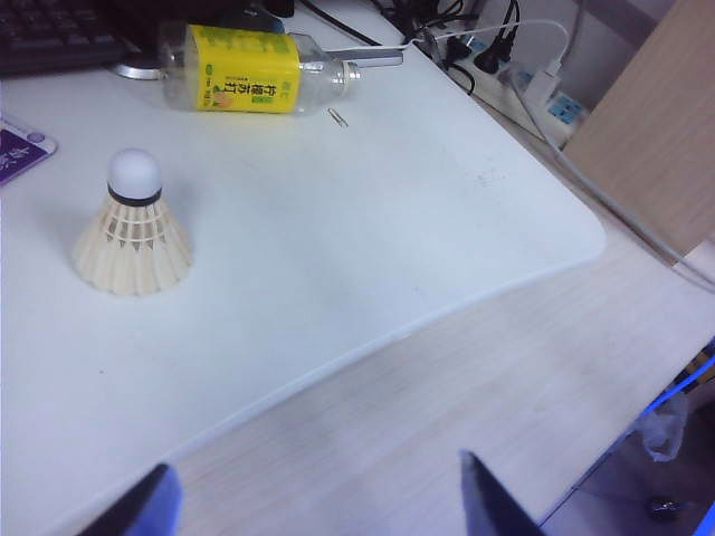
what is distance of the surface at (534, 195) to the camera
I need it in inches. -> 20.2 in
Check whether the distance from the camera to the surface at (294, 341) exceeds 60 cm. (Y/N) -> N
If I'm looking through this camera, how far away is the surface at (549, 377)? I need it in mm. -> 448 mm
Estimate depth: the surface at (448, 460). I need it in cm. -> 36.8 cm
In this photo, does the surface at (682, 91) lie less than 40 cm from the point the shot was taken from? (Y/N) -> N
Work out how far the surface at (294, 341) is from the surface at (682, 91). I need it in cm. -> 51.4 cm
